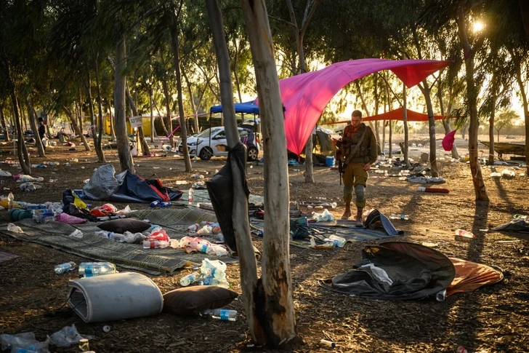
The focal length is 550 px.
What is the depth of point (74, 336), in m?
4.211
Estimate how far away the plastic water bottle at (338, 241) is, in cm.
809.0
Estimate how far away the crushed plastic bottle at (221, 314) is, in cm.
494.5
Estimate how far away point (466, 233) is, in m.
8.938
